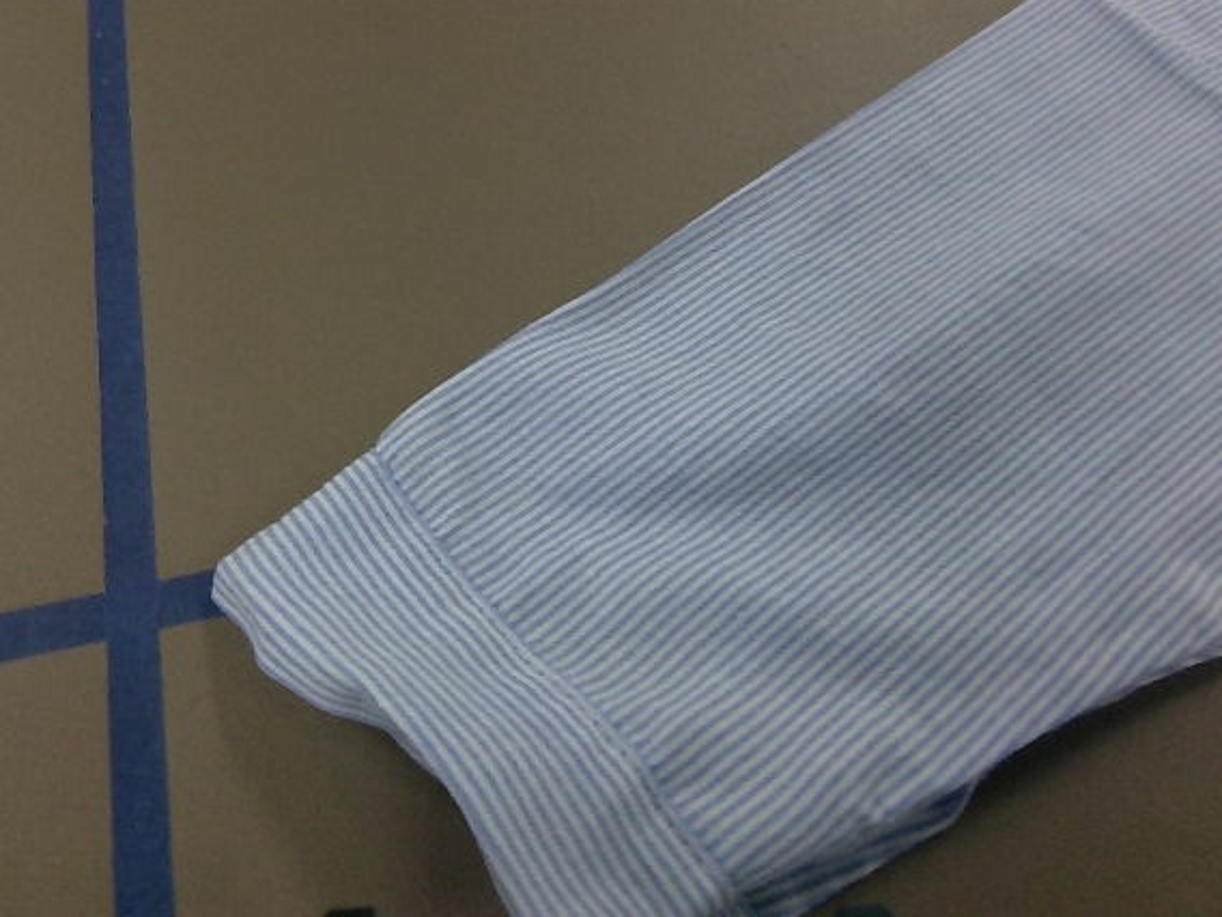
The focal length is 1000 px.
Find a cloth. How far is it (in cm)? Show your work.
Position in the image: (837, 502)
Opposite edges: (699, 218), (1037, 735)
Apparent span = sqrt((1037 - 699)^2 + (735 - 218)^2) = 618 px
Actual span: about 13.2 cm
Depth = focal length * actual span / apparent span = 1000 * 13.2 / 618 = 21.4 cm
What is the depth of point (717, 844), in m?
0.169
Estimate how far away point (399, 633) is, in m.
0.189
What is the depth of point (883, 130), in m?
0.258
